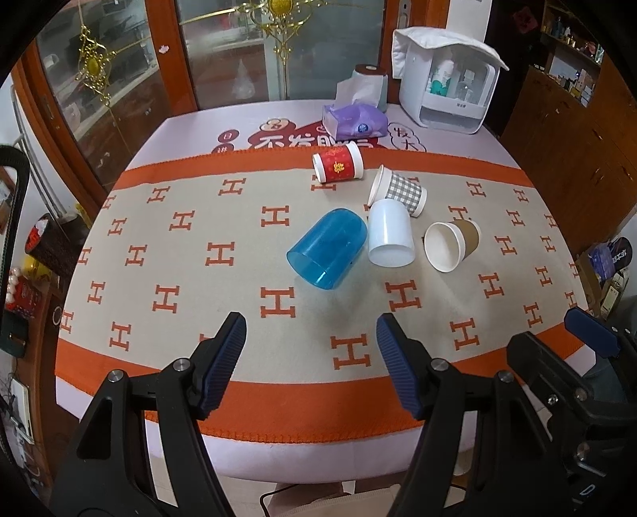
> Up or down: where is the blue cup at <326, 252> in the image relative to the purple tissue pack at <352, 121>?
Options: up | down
down
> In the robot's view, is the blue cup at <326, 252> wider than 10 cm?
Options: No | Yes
No
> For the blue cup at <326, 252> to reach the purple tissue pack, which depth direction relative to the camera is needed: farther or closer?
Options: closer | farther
farther
